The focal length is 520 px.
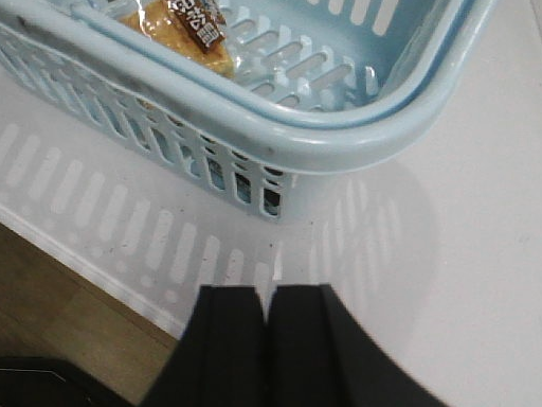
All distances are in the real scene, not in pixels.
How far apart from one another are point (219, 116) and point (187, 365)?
114 mm

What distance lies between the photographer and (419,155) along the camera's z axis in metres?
0.395

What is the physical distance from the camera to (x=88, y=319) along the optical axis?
1.071 metres

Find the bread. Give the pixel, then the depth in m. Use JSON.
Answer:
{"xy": [187, 20], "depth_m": 0.352}

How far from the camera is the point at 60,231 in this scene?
35.6 centimetres

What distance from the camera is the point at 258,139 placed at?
7.26 inches

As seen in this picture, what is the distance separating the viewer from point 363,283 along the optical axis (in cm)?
35.7

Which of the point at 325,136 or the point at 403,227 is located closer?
the point at 325,136

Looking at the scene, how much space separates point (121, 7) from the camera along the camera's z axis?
1.337 ft

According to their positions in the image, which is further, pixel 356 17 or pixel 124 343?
pixel 124 343

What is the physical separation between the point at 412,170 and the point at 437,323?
0.364ft

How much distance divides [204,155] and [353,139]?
13.4cm

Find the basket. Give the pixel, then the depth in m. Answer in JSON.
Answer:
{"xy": [377, 123], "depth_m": 0.185}

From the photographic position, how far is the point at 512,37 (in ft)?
1.449

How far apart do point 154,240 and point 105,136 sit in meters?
0.090

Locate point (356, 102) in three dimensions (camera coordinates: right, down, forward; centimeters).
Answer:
(6.6, -7.8, 40.2)

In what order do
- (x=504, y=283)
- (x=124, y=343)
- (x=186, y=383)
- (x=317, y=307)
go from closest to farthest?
(x=186, y=383) < (x=317, y=307) < (x=504, y=283) < (x=124, y=343)

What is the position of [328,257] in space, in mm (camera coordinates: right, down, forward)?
(40, 37, 362)

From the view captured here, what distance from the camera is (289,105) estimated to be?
0.397 m
